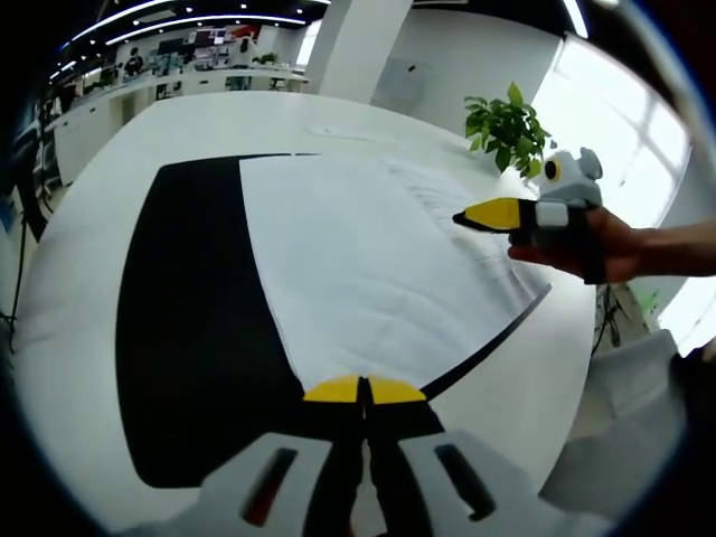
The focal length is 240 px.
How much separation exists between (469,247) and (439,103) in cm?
301.1

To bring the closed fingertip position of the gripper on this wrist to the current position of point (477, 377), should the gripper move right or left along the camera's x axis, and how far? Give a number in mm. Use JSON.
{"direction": "right", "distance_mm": 83}

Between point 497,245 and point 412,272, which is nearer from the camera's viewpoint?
point 412,272

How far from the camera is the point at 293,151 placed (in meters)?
0.301

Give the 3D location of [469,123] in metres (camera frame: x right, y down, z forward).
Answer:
(0.437, -0.583, 0.746)

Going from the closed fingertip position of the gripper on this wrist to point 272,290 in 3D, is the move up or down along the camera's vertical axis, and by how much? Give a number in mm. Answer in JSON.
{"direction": "up", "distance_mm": 44}

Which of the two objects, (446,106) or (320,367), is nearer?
(320,367)

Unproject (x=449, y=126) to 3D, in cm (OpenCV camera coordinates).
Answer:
(106.9, -171.1, 233.8)

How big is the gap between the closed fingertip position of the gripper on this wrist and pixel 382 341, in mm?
31

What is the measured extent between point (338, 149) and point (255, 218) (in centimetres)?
23.3

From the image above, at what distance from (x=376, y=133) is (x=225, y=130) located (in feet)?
1.146

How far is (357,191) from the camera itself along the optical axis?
25.6 centimetres

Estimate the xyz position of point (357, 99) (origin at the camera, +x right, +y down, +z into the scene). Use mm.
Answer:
(-40, -2101, 2380)

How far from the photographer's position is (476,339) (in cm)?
16.0

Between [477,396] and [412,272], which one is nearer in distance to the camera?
[477,396]

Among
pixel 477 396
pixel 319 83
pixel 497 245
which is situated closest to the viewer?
pixel 477 396

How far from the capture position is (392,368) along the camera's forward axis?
0.432ft

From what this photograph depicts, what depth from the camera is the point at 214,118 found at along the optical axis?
0.351 meters

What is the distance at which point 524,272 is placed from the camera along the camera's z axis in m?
0.252

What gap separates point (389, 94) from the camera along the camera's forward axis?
2745 millimetres

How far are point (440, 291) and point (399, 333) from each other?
5.8 cm

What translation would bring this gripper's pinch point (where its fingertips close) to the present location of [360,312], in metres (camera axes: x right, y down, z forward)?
(-0.003, -0.030, 0.037)

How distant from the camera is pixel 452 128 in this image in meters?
2.311

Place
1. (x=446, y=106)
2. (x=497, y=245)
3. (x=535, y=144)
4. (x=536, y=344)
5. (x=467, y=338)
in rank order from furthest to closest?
(x=446, y=106) > (x=535, y=144) > (x=497, y=245) > (x=536, y=344) > (x=467, y=338)

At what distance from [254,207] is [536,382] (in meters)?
0.311

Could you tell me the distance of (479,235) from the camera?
274mm

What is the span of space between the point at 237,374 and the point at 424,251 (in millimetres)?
182
